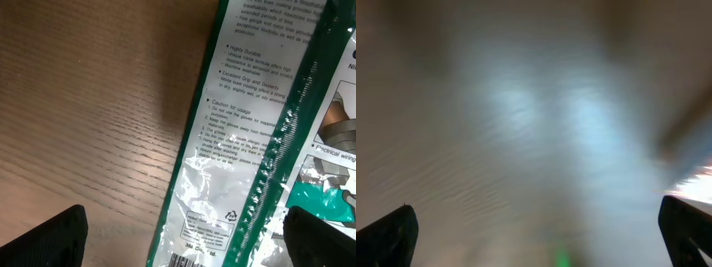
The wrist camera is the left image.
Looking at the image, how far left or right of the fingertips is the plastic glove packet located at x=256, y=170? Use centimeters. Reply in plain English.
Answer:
Centering the tool tip on the plastic glove packet located at x=256, y=170 calls for a sideways translation of 4.8 cm to the right.
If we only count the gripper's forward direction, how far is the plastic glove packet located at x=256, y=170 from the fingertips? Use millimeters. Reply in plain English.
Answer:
The plastic glove packet located at x=256, y=170 lies ahead of the gripper tips, along the gripper axis, by 59 mm.
